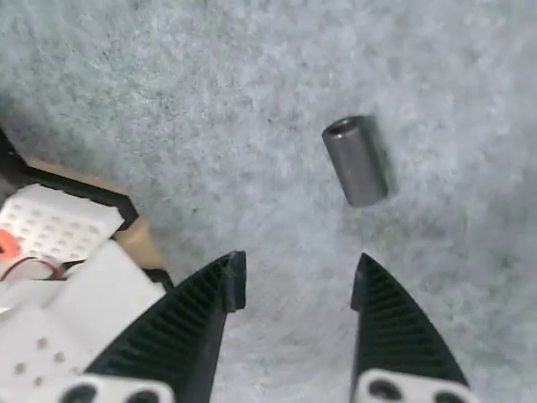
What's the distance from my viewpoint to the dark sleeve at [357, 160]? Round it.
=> 15 cm
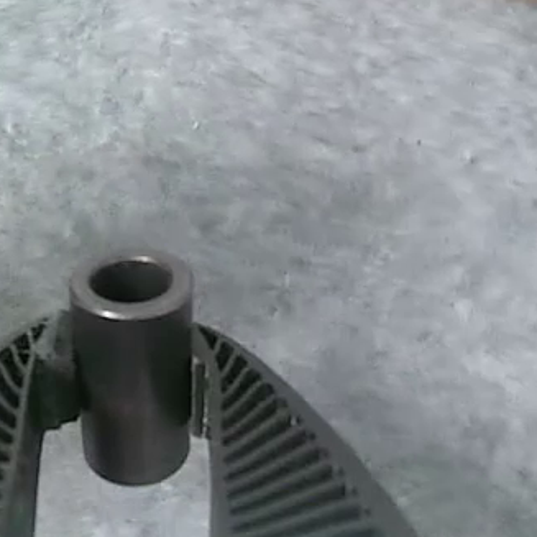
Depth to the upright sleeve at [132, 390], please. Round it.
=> 12 cm
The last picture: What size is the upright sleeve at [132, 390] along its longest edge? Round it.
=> 4 cm
